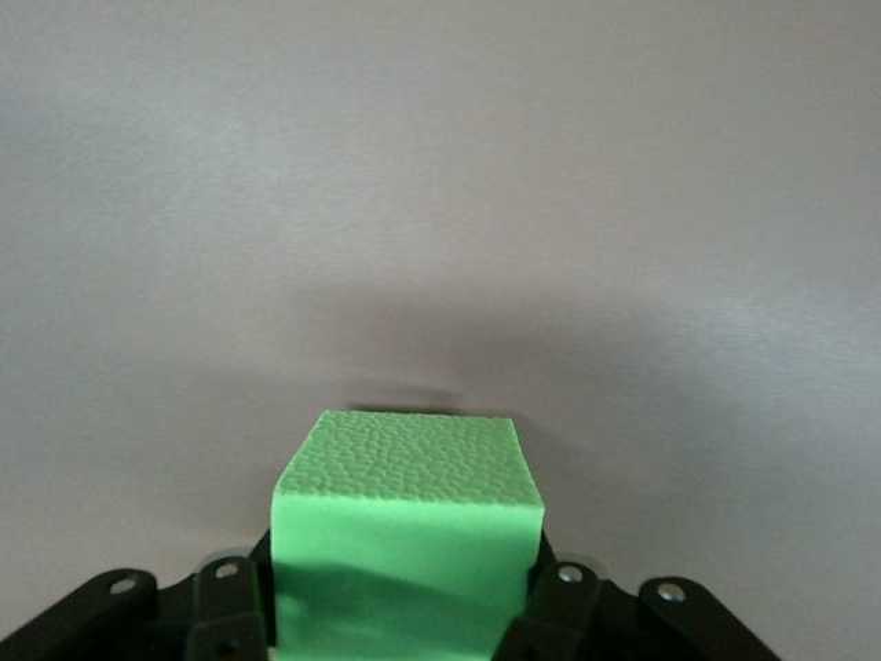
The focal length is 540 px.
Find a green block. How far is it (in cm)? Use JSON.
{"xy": [408, 517], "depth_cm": 11.3}
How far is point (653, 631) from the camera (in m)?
0.10
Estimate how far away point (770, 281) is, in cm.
19.3
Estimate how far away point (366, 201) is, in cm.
18.4
